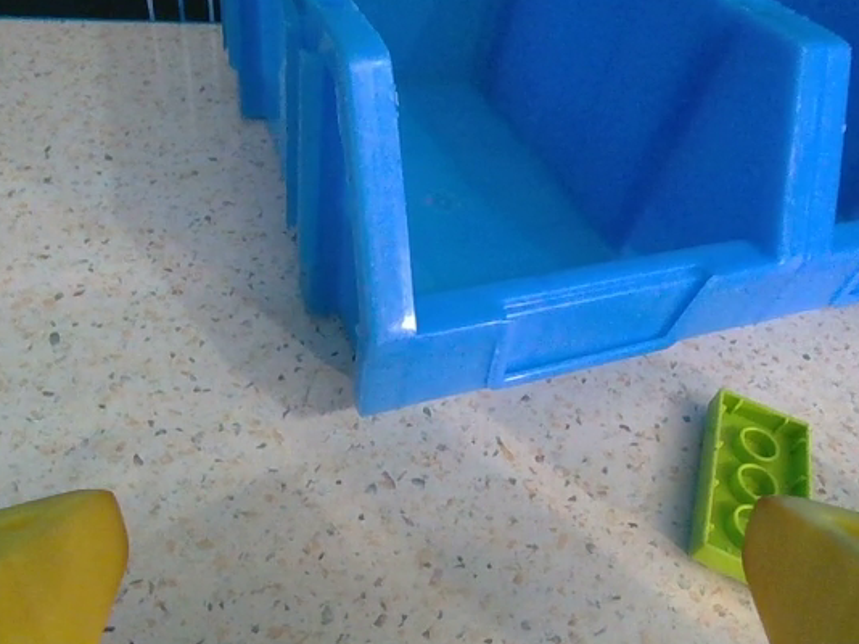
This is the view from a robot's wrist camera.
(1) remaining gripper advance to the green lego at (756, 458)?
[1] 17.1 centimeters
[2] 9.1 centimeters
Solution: [2] 9.1 centimeters
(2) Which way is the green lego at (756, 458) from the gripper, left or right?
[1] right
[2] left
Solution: [1] right
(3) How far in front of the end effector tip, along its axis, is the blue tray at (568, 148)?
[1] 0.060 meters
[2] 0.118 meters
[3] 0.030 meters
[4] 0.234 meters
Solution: [4] 0.234 meters
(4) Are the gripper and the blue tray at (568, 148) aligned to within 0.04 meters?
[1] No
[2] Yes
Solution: [1] No
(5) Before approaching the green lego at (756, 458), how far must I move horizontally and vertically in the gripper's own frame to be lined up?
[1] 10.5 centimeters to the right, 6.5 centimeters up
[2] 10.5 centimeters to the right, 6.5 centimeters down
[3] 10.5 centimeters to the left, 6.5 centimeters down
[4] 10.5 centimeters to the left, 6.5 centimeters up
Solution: [2] 10.5 centimeters to the right, 6.5 centimeters down
